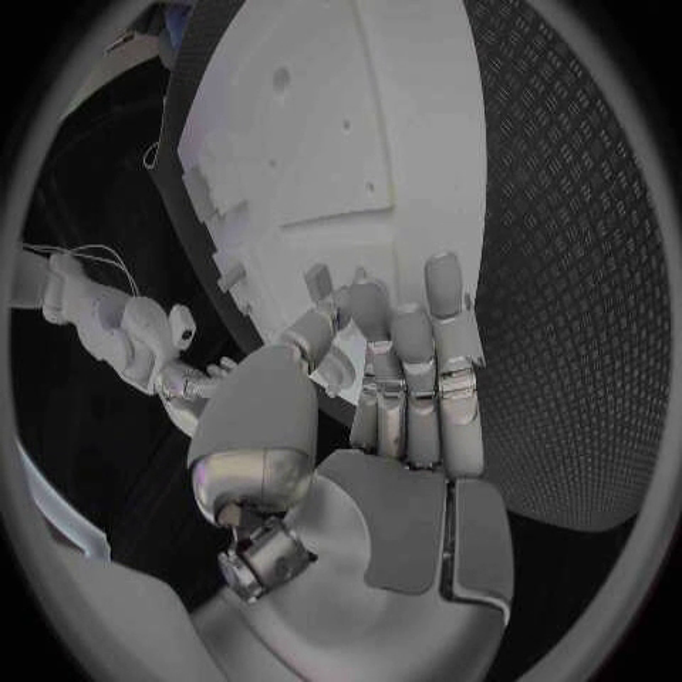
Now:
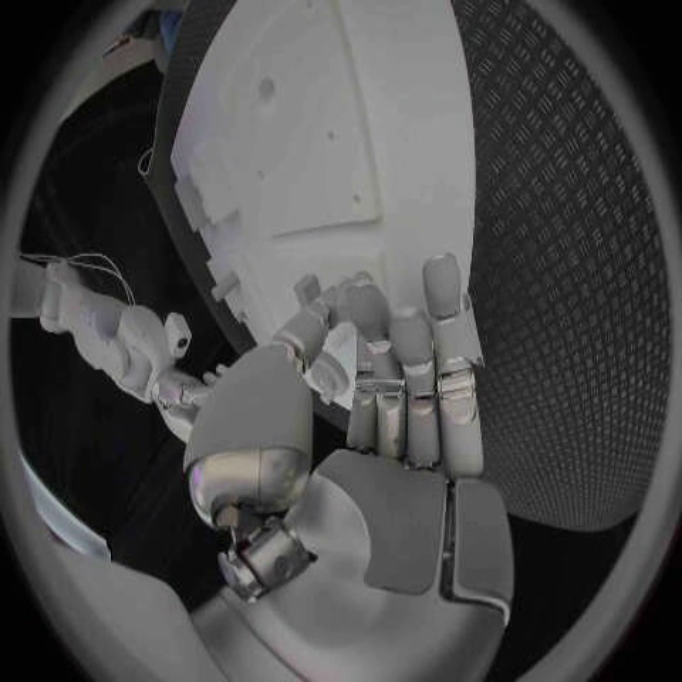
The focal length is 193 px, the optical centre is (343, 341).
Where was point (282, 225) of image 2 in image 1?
[293, 214]
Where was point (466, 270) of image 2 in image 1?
[477, 260]
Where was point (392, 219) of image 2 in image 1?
[405, 208]
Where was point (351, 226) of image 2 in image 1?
[364, 215]
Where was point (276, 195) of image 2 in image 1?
[288, 184]
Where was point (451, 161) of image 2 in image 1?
[463, 153]
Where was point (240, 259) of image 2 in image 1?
[248, 250]
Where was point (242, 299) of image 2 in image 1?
[248, 291]
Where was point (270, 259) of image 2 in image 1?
[279, 249]
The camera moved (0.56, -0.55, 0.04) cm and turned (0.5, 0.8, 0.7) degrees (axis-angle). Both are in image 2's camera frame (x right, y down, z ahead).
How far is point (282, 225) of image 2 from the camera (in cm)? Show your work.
Same point in image 1: (293, 214)
Lens distortion: too large to triangulate
Depth ≈ 13.7 cm
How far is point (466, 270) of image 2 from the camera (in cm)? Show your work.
Same point in image 1: (477, 260)
Lens distortion: too large to triangulate
Depth ≈ 8.8 cm
